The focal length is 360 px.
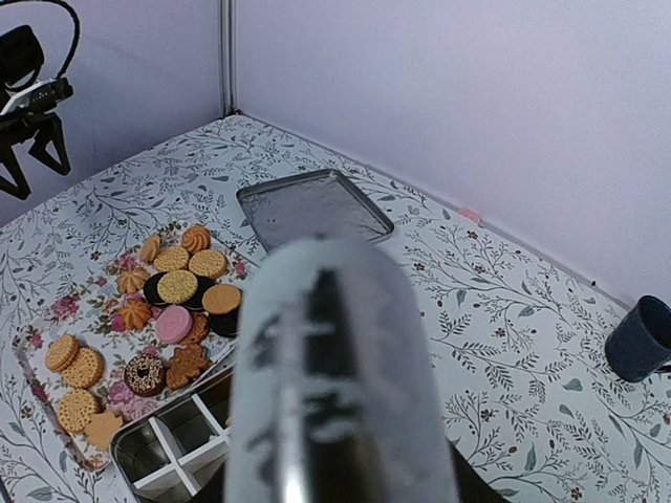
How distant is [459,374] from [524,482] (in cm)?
13.8

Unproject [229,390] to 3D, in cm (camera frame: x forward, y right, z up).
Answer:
(29.4, -9.6, -12.6)

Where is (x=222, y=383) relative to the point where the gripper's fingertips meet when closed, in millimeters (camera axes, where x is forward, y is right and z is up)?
(190, -100, -63)

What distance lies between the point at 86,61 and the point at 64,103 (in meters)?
0.090

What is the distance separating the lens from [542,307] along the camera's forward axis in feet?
1.405

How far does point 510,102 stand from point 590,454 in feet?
1.542

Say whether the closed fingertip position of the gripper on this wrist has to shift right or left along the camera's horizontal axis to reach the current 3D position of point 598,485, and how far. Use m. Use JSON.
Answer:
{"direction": "right", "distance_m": 0.273}

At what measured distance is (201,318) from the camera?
36.3 centimetres

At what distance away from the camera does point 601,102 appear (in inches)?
14.22

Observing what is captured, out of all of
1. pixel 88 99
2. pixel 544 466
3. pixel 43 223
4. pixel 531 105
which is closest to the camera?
pixel 544 466

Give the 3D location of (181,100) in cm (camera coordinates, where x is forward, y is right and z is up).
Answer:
(72.3, -35.7, 34.4)

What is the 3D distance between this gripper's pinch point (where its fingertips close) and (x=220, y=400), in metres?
0.240

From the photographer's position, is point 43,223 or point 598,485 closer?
point 598,485

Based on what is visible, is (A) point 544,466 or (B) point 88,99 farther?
(B) point 88,99

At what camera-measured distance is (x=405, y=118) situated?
57.6 centimetres

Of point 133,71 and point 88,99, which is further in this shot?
point 133,71

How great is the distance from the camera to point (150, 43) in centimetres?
58.4

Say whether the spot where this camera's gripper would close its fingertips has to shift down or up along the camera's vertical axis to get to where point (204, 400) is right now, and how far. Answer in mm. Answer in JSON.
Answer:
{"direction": "down", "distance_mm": 79}

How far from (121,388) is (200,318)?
0.382 ft

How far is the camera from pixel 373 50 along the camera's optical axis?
539mm

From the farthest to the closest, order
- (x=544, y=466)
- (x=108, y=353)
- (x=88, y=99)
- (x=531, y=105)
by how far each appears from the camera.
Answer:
1. (x=88, y=99)
2. (x=531, y=105)
3. (x=108, y=353)
4. (x=544, y=466)

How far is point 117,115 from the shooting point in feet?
2.016

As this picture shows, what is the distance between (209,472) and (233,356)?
0.128m

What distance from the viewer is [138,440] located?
0.777ft

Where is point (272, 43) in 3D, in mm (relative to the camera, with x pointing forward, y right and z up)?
(659, -136, 433)

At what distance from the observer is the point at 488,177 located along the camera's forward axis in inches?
21.04

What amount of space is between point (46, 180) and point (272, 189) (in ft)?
1.570
